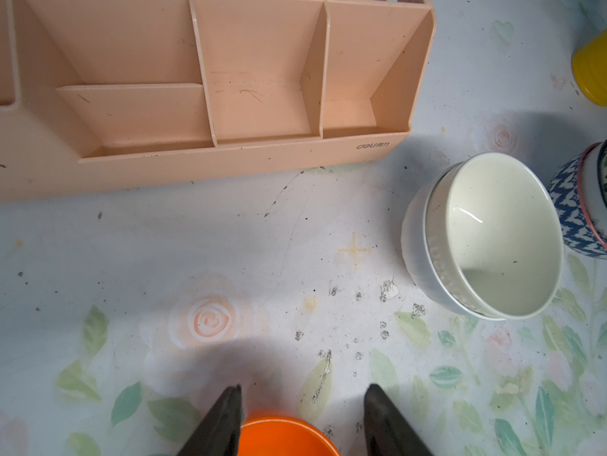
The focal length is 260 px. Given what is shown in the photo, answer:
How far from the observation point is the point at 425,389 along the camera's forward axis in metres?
0.225

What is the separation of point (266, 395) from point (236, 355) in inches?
1.45

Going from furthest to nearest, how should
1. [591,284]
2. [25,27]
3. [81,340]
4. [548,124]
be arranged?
[548,124], [591,284], [81,340], [25,27]

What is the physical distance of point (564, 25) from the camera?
1.293ft

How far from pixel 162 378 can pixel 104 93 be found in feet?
0.579

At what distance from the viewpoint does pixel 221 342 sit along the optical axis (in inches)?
7.66

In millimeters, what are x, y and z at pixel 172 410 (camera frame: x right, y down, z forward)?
(-94, 122, 178)

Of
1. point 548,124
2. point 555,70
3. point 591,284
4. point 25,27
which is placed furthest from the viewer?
point 555,70

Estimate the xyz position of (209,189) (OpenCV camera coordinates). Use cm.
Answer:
(-7.9, -3.0, 21.6)

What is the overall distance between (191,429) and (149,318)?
0.080 m

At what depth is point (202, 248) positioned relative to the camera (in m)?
0.205

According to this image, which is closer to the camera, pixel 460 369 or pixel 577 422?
pixel 460 369

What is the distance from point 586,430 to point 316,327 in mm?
317

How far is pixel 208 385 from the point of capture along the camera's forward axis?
186 millimetres

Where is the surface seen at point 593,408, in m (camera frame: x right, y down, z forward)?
(0.316, 0.183, 0.268)

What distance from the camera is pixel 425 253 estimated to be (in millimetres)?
180

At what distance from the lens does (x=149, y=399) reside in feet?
0.578

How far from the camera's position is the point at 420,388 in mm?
225

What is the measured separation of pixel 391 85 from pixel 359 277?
6.50 inches

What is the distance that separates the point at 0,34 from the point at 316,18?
16.2cm

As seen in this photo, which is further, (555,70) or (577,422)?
(555,70)

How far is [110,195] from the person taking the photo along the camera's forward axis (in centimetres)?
19.7

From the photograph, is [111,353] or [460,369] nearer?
[111,353]
